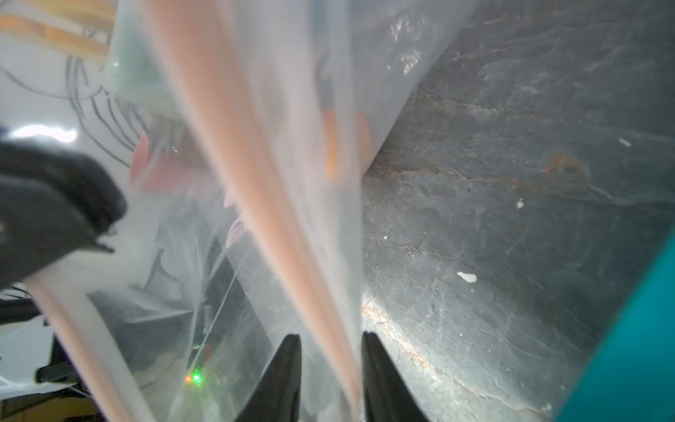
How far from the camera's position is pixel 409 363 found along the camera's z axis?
0.17 m

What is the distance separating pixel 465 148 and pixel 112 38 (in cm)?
33.3

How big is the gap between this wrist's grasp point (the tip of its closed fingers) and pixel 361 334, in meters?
0.12

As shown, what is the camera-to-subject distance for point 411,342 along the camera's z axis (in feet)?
0.58

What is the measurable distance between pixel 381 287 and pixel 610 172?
0.15 m

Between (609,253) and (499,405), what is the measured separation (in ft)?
0.33

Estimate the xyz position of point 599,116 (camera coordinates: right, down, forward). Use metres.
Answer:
(0.150, -0.048, 0.131)

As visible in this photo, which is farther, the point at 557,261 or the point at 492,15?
the point at 492,15

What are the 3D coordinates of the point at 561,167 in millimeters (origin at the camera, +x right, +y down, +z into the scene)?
(135, -23, 138)

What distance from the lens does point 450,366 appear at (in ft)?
0.52

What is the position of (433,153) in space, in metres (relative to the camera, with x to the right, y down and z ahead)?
(0.080, -0.041, 0.184)

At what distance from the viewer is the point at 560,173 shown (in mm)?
138

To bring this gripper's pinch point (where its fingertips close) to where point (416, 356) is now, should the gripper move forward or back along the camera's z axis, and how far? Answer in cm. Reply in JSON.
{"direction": "forward", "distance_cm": 7.7}

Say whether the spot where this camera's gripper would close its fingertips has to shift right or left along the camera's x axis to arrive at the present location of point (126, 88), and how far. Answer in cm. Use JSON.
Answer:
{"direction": "left", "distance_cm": 21.5}

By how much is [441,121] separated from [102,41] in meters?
0.37

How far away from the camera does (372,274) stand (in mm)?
202

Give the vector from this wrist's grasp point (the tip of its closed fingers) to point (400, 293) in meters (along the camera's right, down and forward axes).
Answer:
(0.054, 0.011, 0.090)

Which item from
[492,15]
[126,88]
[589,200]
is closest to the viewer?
[589,200]

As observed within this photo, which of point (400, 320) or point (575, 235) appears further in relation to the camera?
point (400, 320)

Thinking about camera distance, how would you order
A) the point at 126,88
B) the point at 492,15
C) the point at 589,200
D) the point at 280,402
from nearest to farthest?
the point at 280,402 < the point at 589,200 < the point at 492,15 < the point at 126,88

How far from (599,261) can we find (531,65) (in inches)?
4.60

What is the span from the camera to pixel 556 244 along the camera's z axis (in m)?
0.14

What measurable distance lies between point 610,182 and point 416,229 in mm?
105

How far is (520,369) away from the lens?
13.7cm

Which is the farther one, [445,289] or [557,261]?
[445,289]

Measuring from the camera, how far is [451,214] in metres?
0.17

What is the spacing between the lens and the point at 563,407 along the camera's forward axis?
12.4cm
